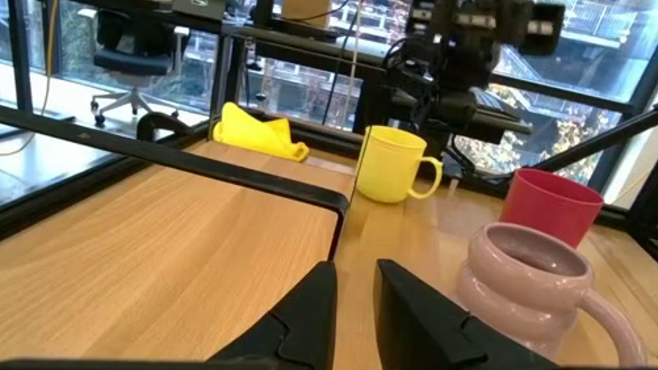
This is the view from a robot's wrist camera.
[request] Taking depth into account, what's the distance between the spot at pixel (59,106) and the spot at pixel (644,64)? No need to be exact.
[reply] ~445 cm
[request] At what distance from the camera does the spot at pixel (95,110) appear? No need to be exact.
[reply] The depth is 317 cm.
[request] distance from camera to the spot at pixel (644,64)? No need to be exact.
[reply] The depth is 338 cm.
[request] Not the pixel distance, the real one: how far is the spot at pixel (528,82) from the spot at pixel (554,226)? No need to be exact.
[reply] Estimated: 353 cm.
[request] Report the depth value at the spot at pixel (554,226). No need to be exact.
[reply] That's 37 cm.
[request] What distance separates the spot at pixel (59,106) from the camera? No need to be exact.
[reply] Estimated at 309 cm.
